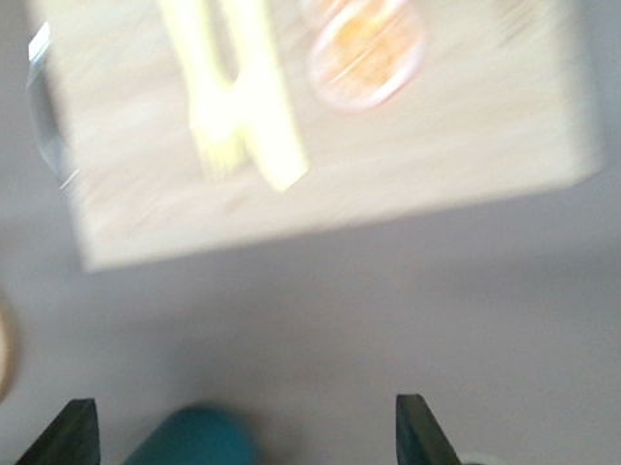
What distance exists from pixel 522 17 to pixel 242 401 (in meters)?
0.304

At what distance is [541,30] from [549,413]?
230mm

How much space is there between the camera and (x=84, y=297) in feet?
1.225

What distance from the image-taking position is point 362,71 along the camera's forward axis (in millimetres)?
303

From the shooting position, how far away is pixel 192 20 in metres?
0.314

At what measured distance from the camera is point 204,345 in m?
0.361

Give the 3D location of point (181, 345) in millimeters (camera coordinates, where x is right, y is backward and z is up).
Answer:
(-94, -364, -82)

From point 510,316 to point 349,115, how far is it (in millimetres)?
160

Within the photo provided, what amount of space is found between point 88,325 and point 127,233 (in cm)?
8.5

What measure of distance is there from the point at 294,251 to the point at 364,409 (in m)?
0.117

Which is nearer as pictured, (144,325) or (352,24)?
(352,24)

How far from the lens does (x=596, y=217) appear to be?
0.306 m

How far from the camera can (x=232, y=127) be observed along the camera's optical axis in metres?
0.322

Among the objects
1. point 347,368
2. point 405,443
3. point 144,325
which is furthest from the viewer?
point 144,325

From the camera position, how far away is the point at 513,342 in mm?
323

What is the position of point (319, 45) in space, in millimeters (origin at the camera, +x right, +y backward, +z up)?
(5, -305, 114)

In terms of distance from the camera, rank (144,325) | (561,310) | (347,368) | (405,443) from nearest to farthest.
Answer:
(405,443), (561,310), (347,368), (144,325)

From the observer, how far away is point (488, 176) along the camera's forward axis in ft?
0.996

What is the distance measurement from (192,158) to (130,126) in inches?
1.96

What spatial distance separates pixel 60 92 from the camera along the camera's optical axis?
342 mm

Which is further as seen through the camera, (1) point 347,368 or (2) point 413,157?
(1) point 347,368

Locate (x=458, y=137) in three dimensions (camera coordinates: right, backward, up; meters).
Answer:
(0.087, -0.303, 0.056)
